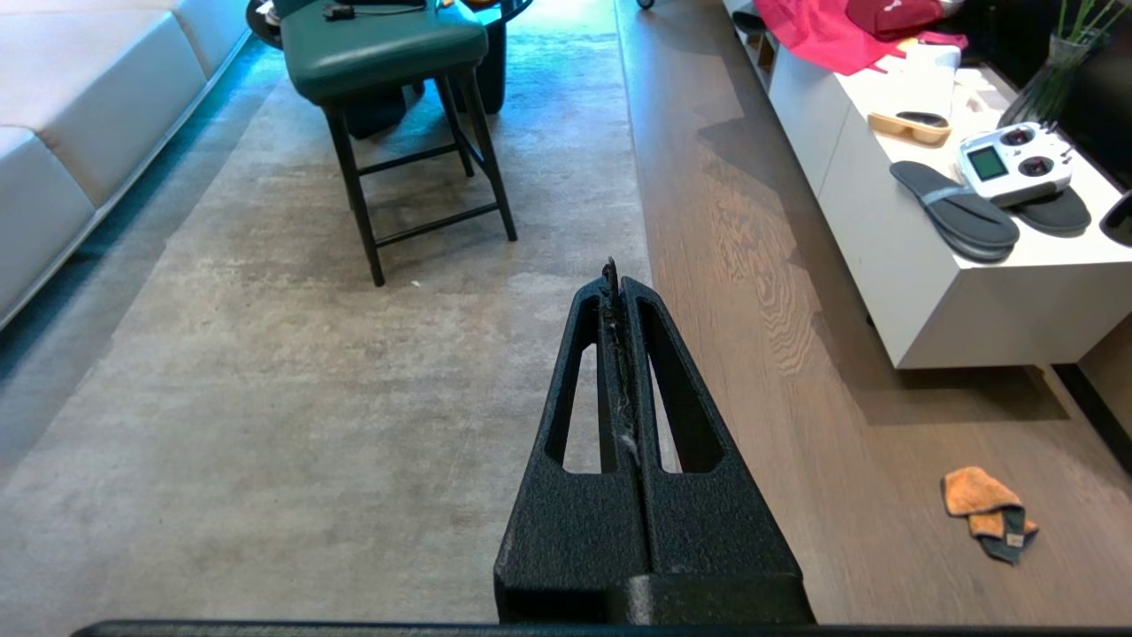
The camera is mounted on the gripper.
Would the orange-tan cloth go between two walls 5.4 centimetres apart? Return a boolean. -> False
Compute the depth of the rug in camera coordinates. -> Roughly 123.2 centimetres.
Next, the distance between the rug seen at (x=269, y=471) and the orange-tan cloth seen at (x=980, y=498). -> Close to 144.8 centimetres.
